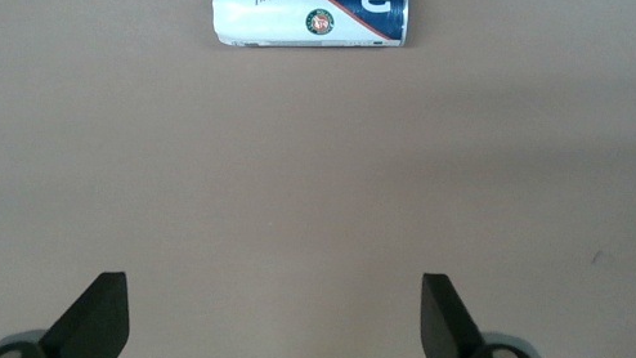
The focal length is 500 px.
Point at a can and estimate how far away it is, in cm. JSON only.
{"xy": [258, 12], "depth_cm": 53.4}
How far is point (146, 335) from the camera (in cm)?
67.8
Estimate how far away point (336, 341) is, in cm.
66.3
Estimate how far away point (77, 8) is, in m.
0.617
